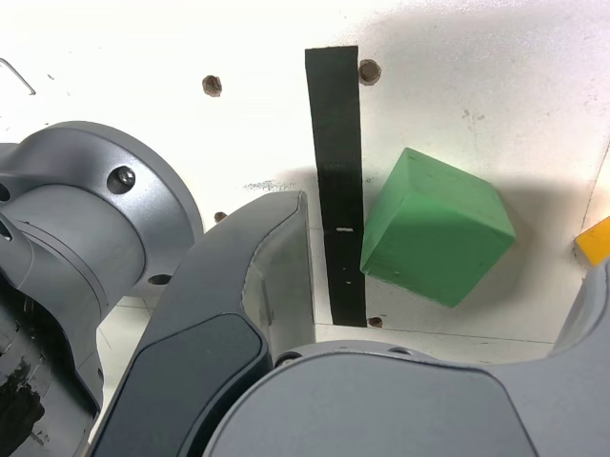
Which direction, right or left in the image, do you nudge the narrow black strip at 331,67 to move it farther from the small yellow cube at 594,242?
a. right
b. left
Answer: b
To slide the green cube at 439,228 away from the centre of the photo, which side of it should you push on, right or left?
a. left
b. right
Answer: a
Would a gripper moving from the narrow black strip to the green cube at 439,228 need to go leftward in the frame?
a. no
b. yes
Answer: a
Hit the small yellow cube at 594,242 from its left side, as seen in the image: would it move toward the picture's middle?
a. yes
b. no
Answer: b
